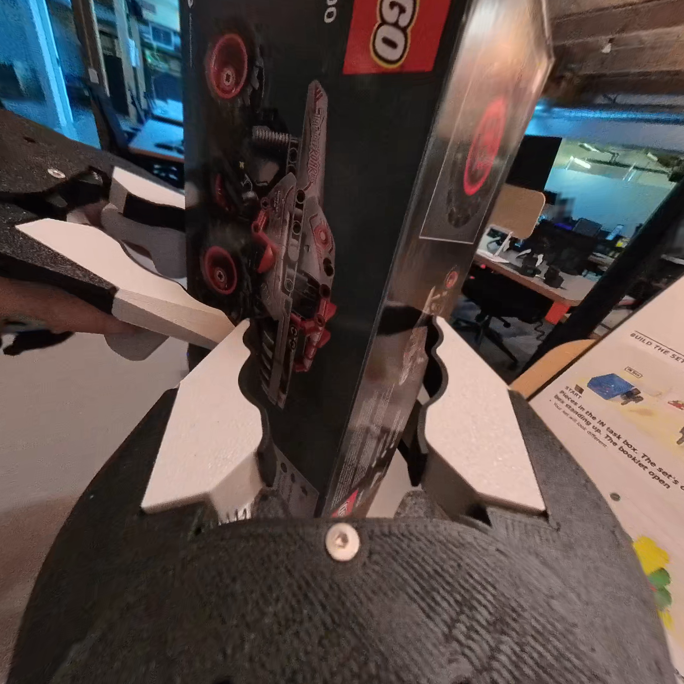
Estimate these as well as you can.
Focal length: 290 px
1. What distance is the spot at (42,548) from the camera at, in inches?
approximately 11.2 in
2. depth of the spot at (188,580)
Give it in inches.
approximately 1.8 in
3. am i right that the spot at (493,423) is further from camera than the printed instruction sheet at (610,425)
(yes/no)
no
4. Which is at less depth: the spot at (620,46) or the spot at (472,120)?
the spot at (472,120)
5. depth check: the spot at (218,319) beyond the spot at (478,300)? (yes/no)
no
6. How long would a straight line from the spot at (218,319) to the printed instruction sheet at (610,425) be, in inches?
approximately 13.9 in
